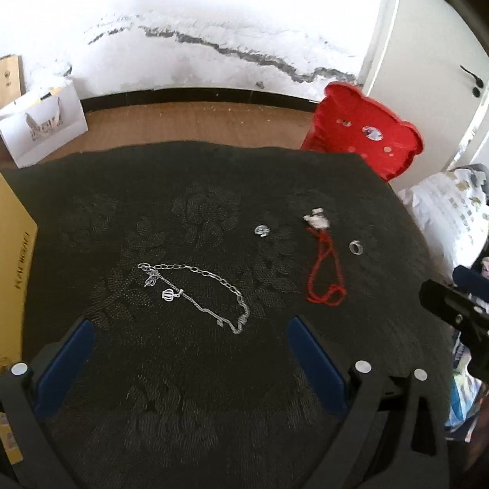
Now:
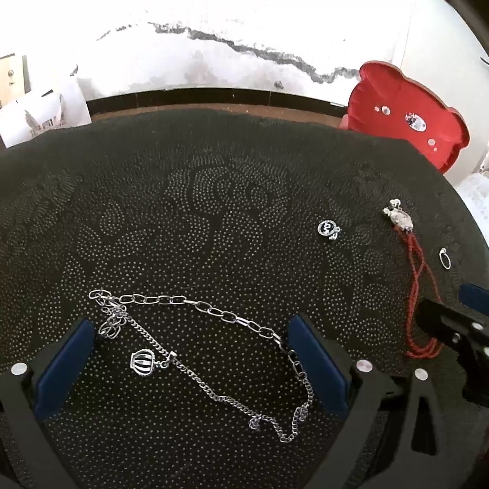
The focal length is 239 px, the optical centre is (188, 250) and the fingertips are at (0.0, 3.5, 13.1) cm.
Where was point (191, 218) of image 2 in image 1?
[187, 226]
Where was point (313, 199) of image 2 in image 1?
[255, 212]
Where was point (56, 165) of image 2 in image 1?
[97, 188]
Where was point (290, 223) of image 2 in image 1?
[239, 227]
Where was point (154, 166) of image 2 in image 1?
[163, 193]
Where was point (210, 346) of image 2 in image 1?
[198, 287]
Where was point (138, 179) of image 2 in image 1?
[155, 202]
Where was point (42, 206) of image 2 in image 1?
[96, 217]
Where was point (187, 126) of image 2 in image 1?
[182, 165]
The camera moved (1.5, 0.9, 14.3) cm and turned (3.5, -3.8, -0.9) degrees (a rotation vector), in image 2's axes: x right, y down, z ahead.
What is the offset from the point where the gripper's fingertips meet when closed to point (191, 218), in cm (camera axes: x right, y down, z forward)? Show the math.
Same point in image 1: (187, 226)
Lens distortion: small
Corrected for the turn = (187, 226) rotated by (-3.5, 3.8, 0.9) degrees = (203, 241)
Parallax in y = 241 - 218 = 23 px
Pixels from centre = 241 - 250 = -9 px
Depth = (focal length · move down - pixels from centre · move ahead) / parallax = (239 · 0.9 - (-9) · 14.3) / 23 = (215.1 - (-128.7)) / 23 = 343.8 / 23 = 14.9 cm
Right of the camera = (x - centre x) · depth / focal length = (191 - 188) · 14.9 / 239 = 0.2 cm
Down from the camera = (y - centre y) · depth / focal length = (218 - 250) · 14.9 / 239 = -2.0 cm
From the fingertips = (right, down, depth) - fingertips = (0.2, -2.0, 14.9) - (0.0, 3.5, 13.1) = (0.2, -5.5, 1.8) cm
Between the fingers? no
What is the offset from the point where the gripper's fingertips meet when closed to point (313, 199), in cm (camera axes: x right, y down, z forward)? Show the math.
Same point in image 1: (255, 212)
Lens distortion: too large to triangulate
Depth ≈ 16.0 cm
Right of the camera ≈ 9.4 cm
Down from the camera ≈ -3.8 cm
From the fingertips = (right, down, depth) - fingertips = (9.4, -3.8, 16.0) - (0.0, 3.5, 13.1) = (9.4, -7.3, 2.9) cm
Between the fingers? no
